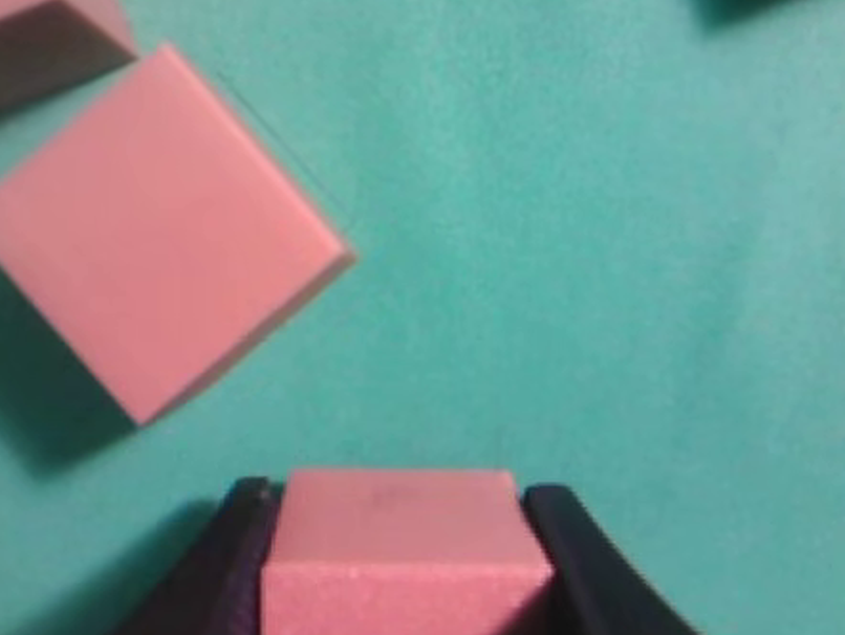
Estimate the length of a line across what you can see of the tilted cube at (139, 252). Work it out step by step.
Real size ≈ 3.0 cm
Edge pixels: (52, 328), (261, 149)
Size in pixels = √((261 - 52)² + (328 - 149)²) = 275 px
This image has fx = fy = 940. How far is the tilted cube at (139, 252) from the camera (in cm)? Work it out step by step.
Distance from the camera = focal length · real size / size in pixels = 940 · 3.0 / 275 = 10.3 cm
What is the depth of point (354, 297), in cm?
13.2
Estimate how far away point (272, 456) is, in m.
0.132
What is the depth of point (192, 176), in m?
0.102
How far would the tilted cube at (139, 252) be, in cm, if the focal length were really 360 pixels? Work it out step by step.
Distance from the camera = focal length · real size / size in pixels = 360 · 3.0 / 275 = 3.9 cm
